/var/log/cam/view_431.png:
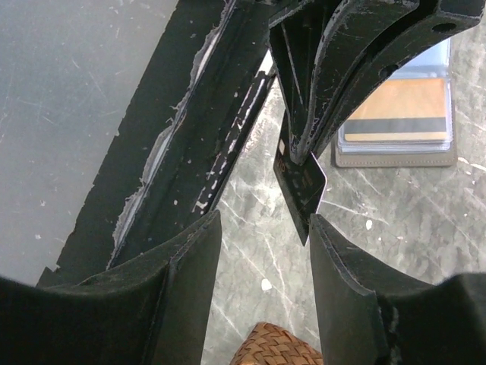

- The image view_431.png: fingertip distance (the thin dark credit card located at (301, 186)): 5.7cm.
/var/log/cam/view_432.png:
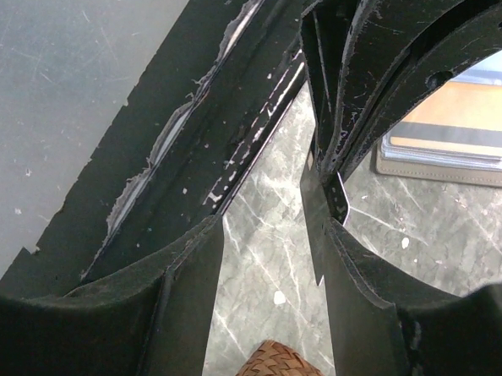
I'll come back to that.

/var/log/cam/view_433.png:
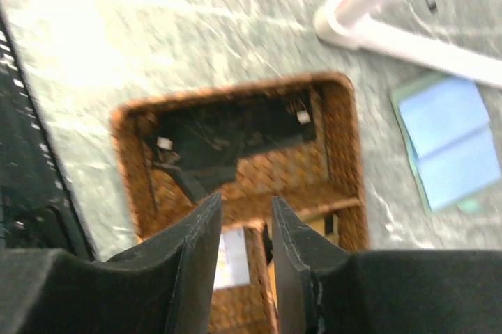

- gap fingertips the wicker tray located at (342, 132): 15.6cm.
